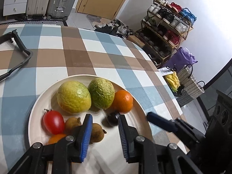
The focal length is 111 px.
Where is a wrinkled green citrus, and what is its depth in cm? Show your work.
Pixel: (101, 93)
Edges: (98, 77), (106, 109)
Span in the image = √((106 - 98)² + (109 - 77)²) = 33 px
True span ≈ 5.2 cm
Depth = focal length × true span / span in the image = 111 × 5.2 / 33 = 17.5 cm
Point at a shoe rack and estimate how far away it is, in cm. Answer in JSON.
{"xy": [168, 30], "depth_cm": 116.1}
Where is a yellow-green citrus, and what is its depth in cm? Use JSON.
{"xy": [73, 97], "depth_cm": 13.8}
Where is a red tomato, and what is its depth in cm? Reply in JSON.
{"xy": [53, 122], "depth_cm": 12.4}
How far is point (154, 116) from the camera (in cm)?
16.1
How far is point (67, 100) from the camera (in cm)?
13.7
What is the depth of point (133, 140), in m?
0.078
